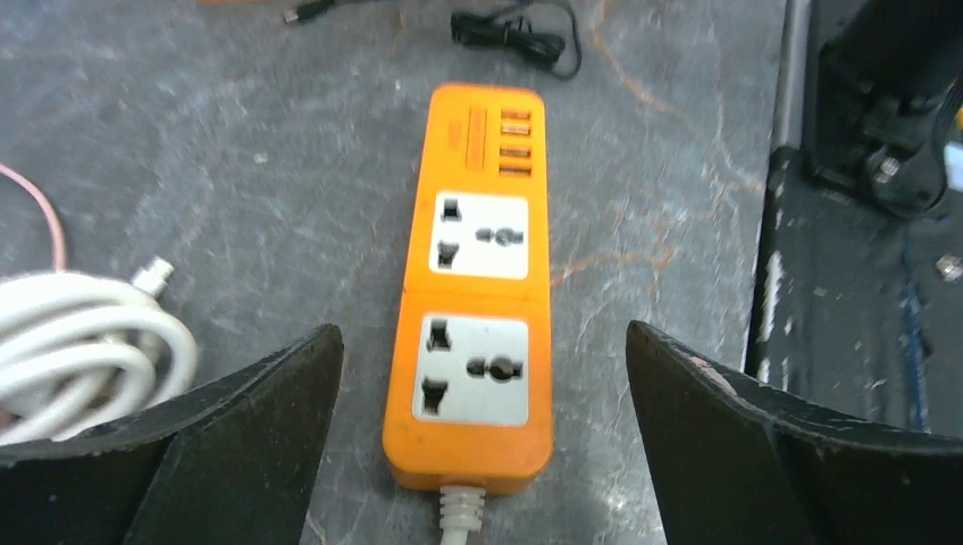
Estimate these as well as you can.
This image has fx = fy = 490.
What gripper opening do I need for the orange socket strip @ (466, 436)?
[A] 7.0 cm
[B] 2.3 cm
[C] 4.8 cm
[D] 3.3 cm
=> [C]
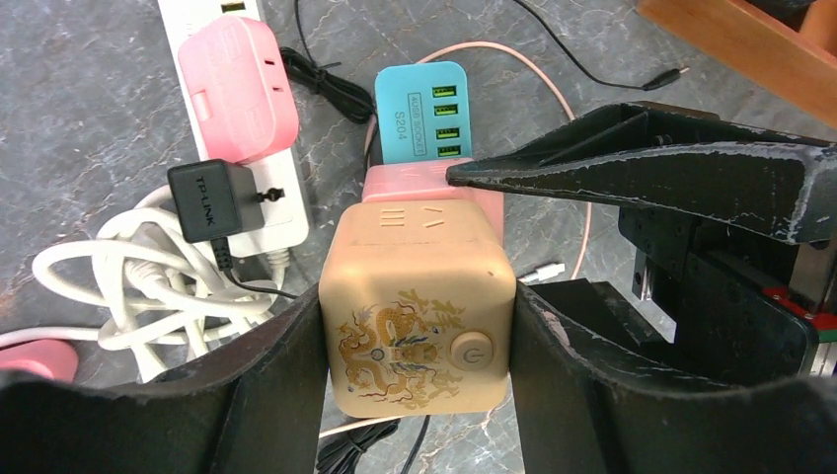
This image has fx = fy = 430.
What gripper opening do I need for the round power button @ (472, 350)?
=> 1.2 cm.
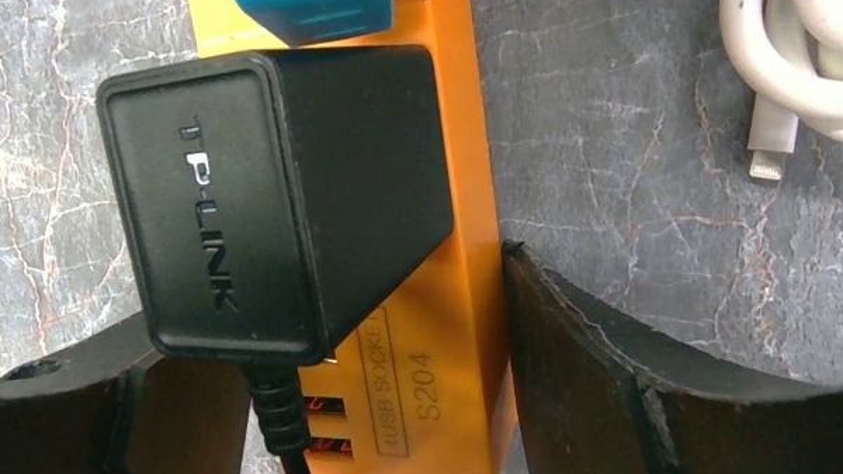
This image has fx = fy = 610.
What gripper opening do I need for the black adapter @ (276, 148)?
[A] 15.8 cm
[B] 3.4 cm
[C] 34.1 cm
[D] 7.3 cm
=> [B]
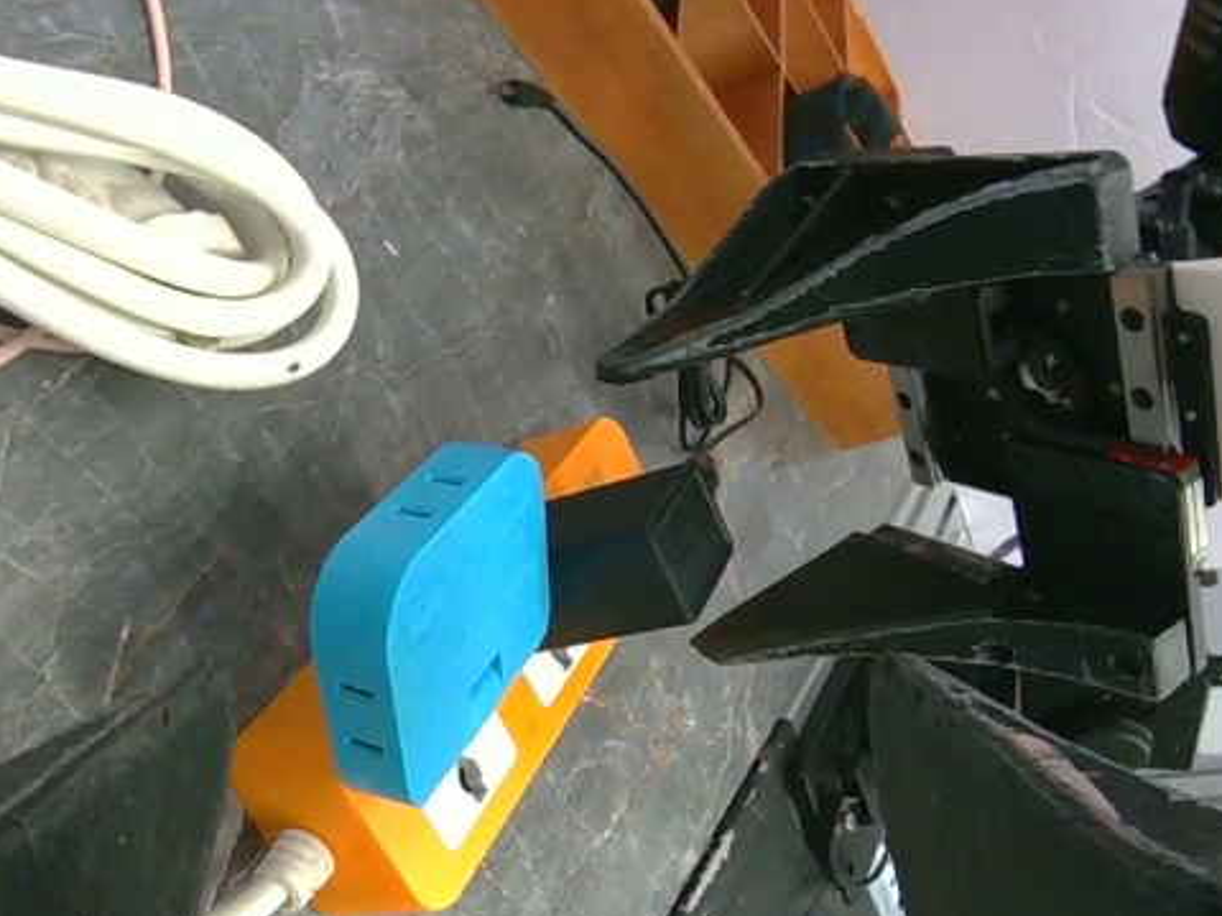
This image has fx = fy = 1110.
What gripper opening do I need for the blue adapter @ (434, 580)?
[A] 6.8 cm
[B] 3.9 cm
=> [A]
